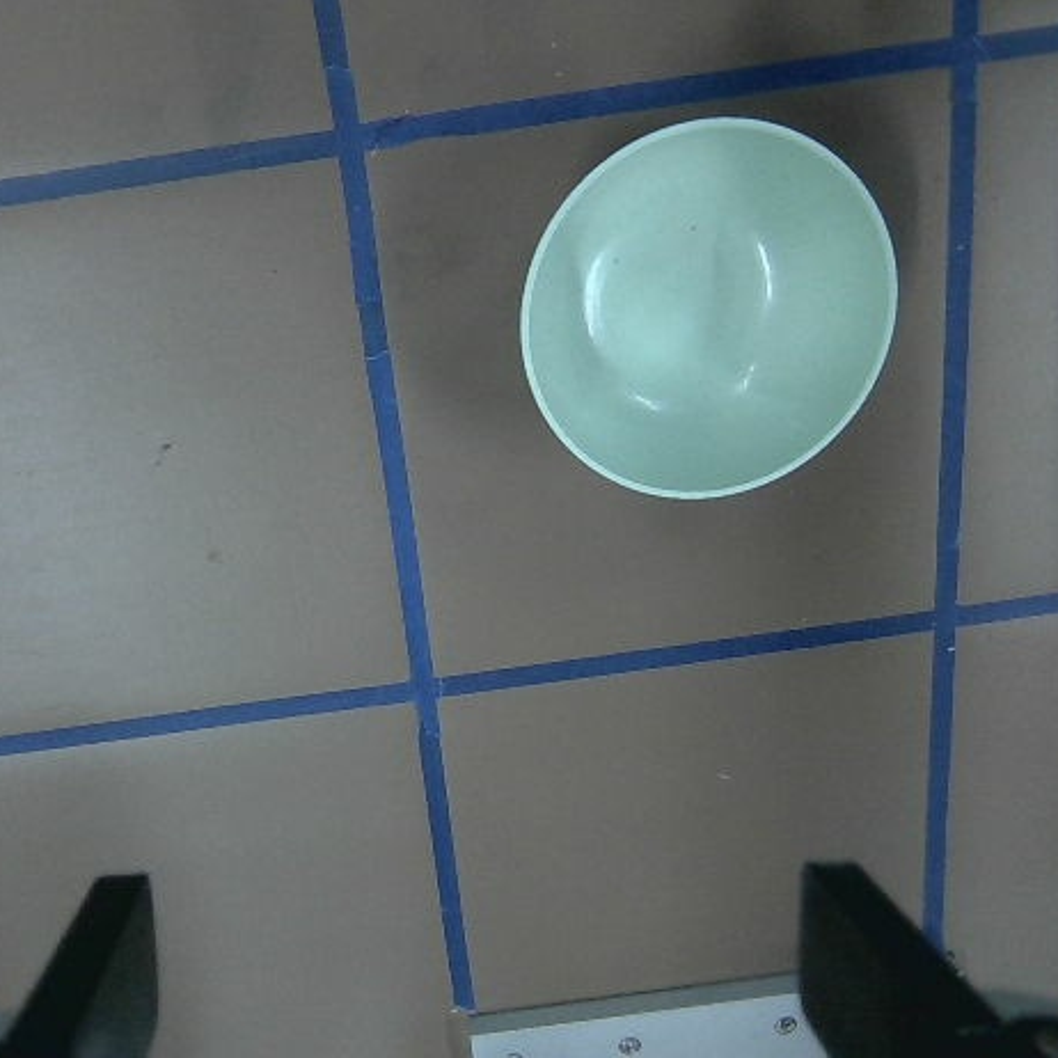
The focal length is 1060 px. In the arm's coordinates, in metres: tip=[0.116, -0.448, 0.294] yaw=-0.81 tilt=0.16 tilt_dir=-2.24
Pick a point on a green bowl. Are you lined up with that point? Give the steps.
Green bowl: pixel (711, 308)
Where the gripper would land: (408, 466)
Offset right in the picture ≈ 0.122 m
Offset up in the picture ≈ 0.065 m
Picture right, in the arm's axes = (cos(yaw), sin(yaw)) = (cos(-0.81), sin(-0.81)) = (0.689, -0.724)
Picture up, in the arm's axes = (-sin(yaw), cos(yaw)) = (0.724, 0.689)
Move = offset right * picture right + offset up * picture up = 0.122 * (0.689, -0.724) + 0.065 * (0.724, 0.689) = (0.131, -0.044) m
New position = tip + move = (0.116, -0.448) + (0.131, -0.044) = (0.247, -0.492) m
Length of the move = sqrt(0.131^2 + (-0.044)^2) = 0.138 m
Lined up (within 0.02 m)? 0.138 >= 0.02, so no
